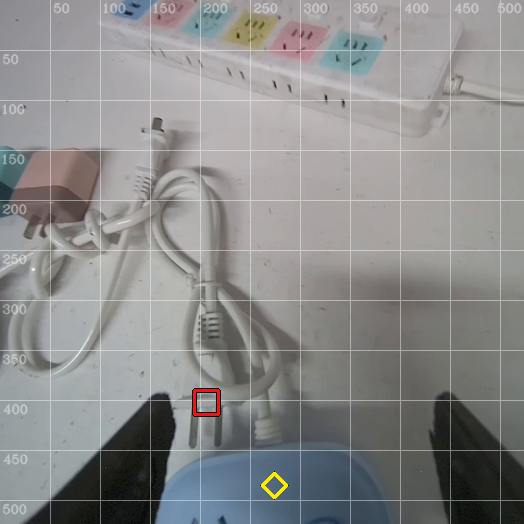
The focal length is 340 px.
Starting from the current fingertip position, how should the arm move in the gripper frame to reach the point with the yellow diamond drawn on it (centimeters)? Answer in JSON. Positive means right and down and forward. {"right_cm": -0.9, "down_cm": 6.2, "forward_cm": 1.3}
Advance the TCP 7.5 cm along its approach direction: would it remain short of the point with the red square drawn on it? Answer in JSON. {"estimate": false}
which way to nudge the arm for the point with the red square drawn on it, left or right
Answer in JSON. {"estimate": "left"}
